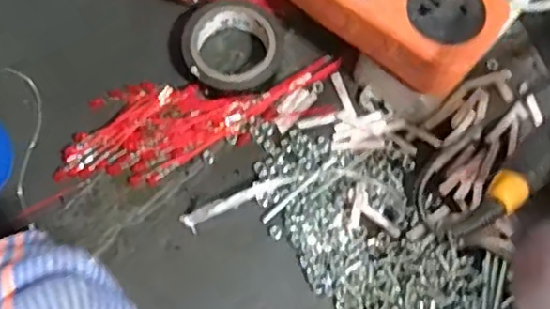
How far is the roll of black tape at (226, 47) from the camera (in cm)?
37.9
